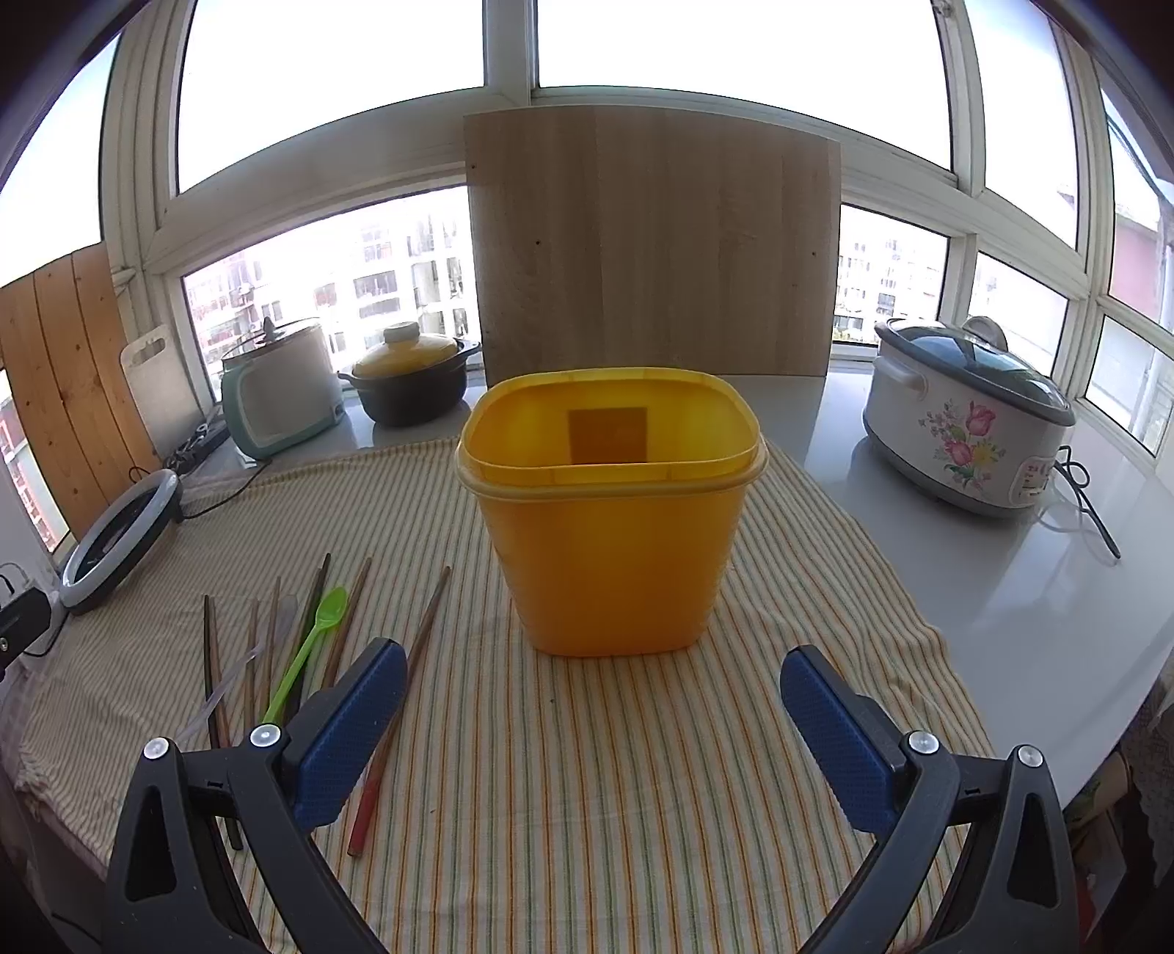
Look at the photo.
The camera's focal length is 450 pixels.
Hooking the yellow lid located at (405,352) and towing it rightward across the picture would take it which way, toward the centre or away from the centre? toward the centre
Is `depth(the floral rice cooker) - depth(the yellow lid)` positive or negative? negative
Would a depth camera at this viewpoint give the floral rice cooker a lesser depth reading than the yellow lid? yes
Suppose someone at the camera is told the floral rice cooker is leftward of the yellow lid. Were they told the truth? no
